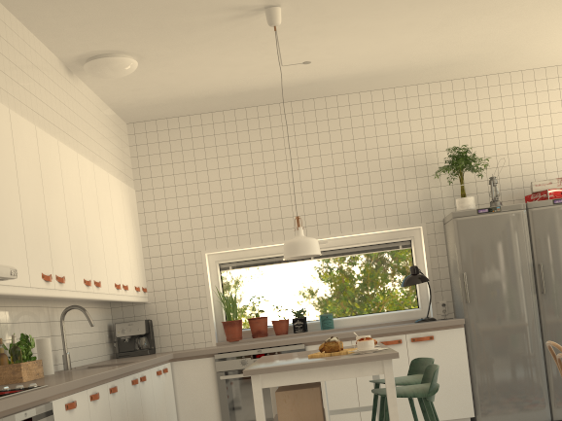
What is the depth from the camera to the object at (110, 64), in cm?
561.5
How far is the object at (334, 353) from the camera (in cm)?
486.7
